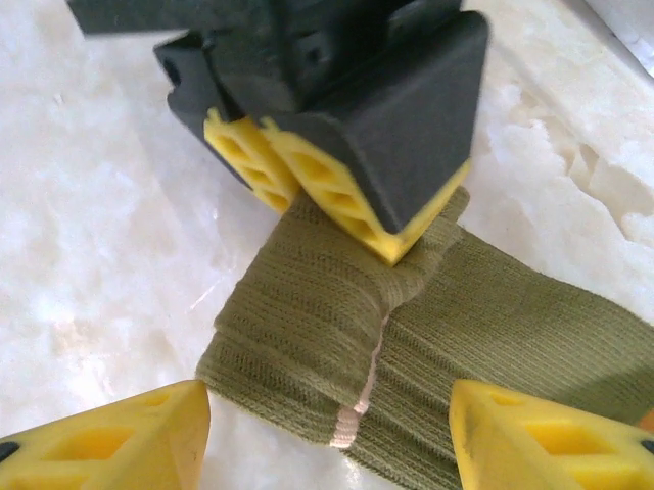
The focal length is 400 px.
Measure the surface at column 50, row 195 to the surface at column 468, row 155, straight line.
5.8 inches
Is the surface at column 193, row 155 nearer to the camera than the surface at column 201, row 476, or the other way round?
the surface at column 201, row 476
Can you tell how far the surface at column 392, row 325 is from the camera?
5.3 inches
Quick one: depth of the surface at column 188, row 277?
5.6 inches
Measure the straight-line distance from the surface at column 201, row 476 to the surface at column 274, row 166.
3.7 inches
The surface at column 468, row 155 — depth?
4.1 inches
